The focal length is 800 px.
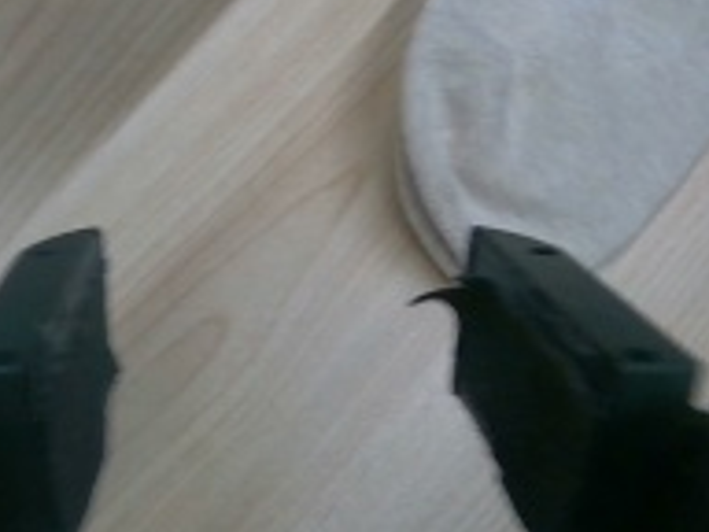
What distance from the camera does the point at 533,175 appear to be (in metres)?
0.210

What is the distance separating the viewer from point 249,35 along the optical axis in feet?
0.630

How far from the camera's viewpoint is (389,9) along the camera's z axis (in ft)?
0.668

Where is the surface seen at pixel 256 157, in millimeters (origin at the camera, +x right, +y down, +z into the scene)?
(-24, -26, 189)

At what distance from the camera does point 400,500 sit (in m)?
0.189

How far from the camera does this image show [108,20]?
18.2cm

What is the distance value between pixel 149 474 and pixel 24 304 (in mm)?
98

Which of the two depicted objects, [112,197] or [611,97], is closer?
[112,197]

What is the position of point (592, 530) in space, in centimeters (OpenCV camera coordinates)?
(2.3, 2.6, 8.3)

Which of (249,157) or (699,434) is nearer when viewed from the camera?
(699,434)

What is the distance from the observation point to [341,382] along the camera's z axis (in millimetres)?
188

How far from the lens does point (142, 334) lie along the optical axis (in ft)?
0.577

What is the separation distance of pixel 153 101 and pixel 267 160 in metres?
0.030

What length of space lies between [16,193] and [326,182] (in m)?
0.072

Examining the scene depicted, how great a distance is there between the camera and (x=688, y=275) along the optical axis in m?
0.219

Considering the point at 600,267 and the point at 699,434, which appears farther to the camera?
the point at 600,267

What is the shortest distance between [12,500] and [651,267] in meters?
0.179

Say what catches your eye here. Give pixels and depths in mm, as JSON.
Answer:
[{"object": "sock", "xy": [629, 35], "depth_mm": 223}]
